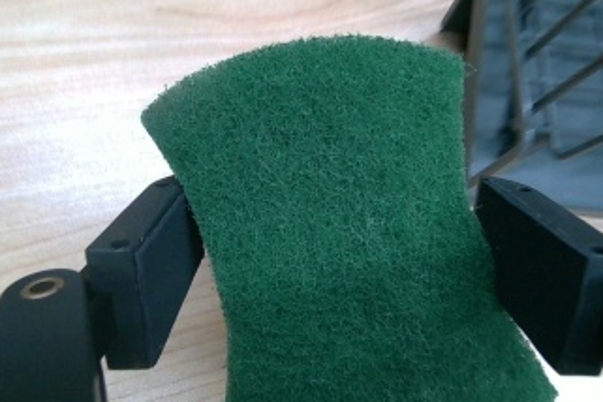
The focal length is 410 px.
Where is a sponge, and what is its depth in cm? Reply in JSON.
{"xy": [307, 134], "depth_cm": 7.6}
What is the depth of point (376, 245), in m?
0.08
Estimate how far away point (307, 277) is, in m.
0.08
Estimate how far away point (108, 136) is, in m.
0.17
